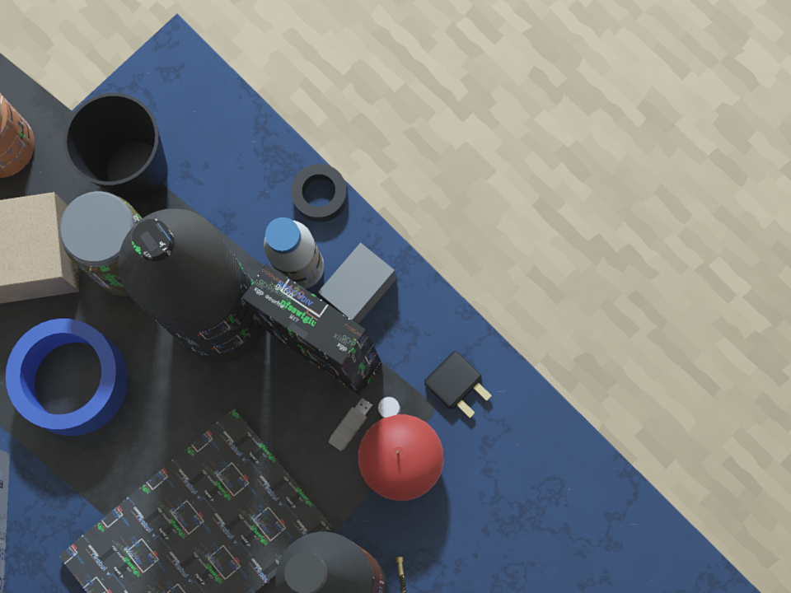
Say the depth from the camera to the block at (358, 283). Roughly 5.1 feet.
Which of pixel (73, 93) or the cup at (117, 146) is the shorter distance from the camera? The cup at (117, 146) is in front.
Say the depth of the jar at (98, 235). 4.9 feet from the camera.
